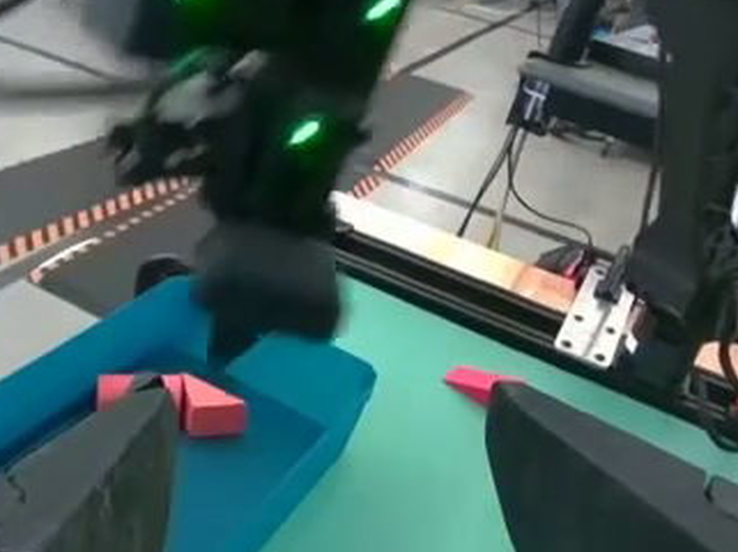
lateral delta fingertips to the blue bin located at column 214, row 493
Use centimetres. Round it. 5 cm to the left
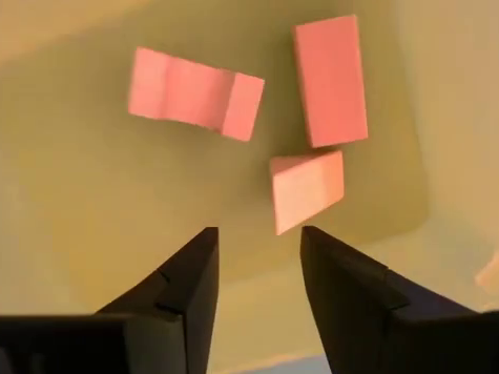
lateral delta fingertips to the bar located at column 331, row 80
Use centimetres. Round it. 4 cm to the right
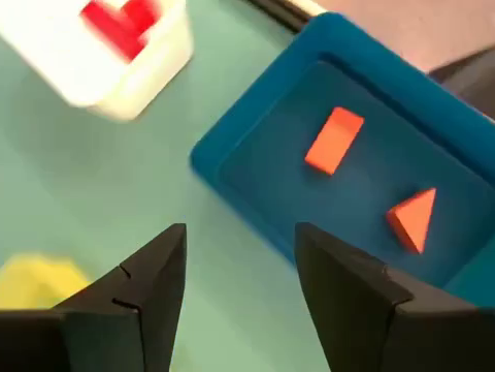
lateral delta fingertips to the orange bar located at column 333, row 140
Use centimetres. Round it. 10 cm to the right
